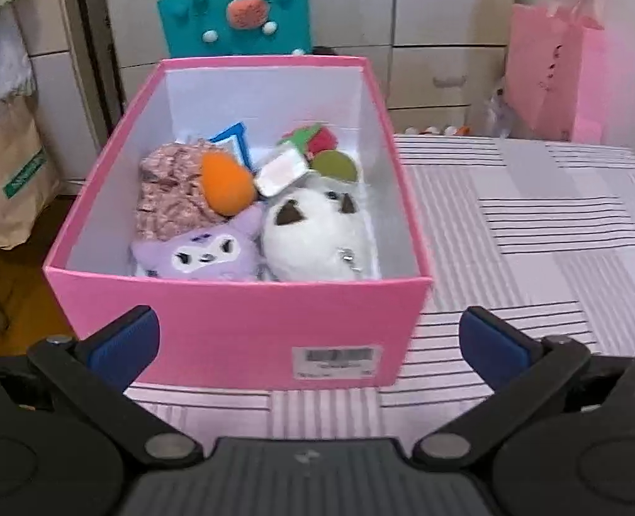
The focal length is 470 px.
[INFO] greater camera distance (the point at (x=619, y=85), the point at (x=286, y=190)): The point at (x=619, y=85)
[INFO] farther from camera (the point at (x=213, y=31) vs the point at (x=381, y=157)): The point at (x=213, y=31)
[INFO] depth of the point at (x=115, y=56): 44.1 inches
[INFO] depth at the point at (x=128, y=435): 2.5 inches
